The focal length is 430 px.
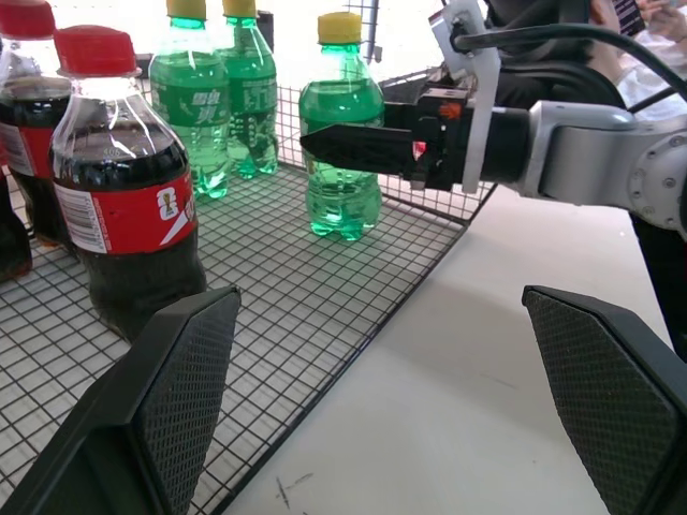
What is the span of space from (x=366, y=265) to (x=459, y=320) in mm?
83

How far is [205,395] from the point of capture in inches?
3.18

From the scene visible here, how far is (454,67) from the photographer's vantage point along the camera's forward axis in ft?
0.739

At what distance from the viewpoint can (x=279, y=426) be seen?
0.674 ft

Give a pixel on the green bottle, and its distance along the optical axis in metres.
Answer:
[341,104], 0.276 metres

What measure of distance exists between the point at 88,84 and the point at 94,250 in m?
0.076

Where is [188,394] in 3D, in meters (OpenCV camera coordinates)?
(-0.027, 0.024, 0.073)

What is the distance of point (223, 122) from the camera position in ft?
1.147

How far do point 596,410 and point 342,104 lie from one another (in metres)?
0.243

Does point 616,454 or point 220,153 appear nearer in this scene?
point 616,454

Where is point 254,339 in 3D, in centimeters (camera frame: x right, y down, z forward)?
(-5.3, 4.9, 25.4)

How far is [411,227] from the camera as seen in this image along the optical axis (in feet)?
1.246

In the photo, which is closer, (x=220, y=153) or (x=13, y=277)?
(x=13, y=277)

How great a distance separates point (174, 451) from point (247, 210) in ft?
1.077

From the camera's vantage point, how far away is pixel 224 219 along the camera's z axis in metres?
0.366

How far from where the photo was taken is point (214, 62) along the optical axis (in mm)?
327

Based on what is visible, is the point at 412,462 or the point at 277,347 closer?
the point at 412,462

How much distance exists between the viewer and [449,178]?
0.258m
